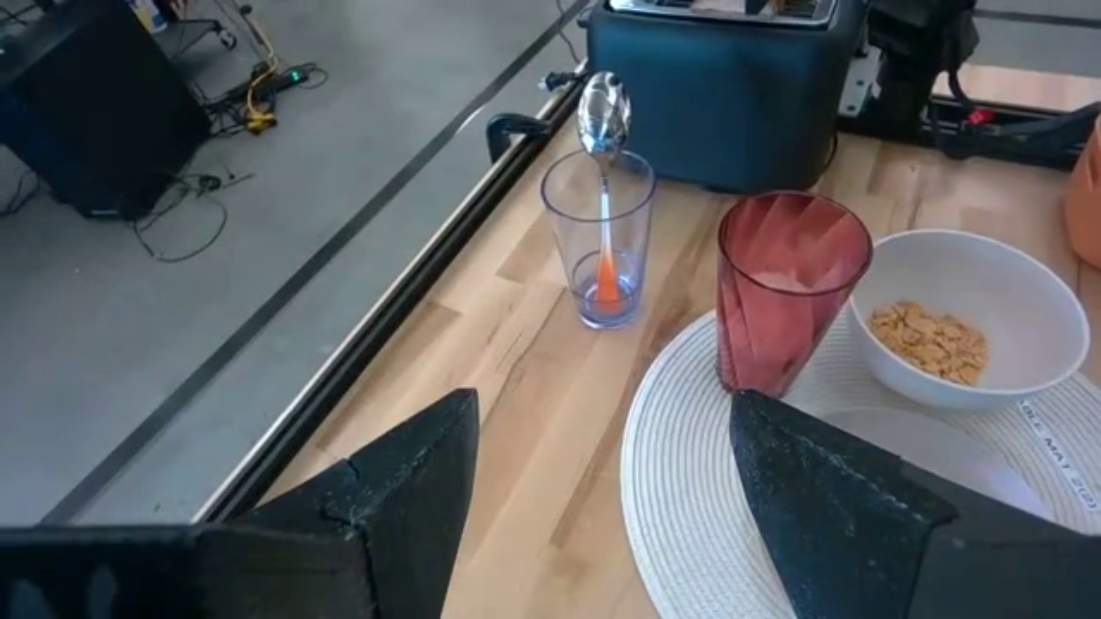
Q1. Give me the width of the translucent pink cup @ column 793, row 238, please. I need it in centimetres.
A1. 7.8 centimetres

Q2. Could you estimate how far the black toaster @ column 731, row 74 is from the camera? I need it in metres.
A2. 0.487 metres

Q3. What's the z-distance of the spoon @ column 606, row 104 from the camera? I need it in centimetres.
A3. 43.4 centimetres

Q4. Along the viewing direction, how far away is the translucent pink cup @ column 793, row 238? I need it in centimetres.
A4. 38.2 centimetres

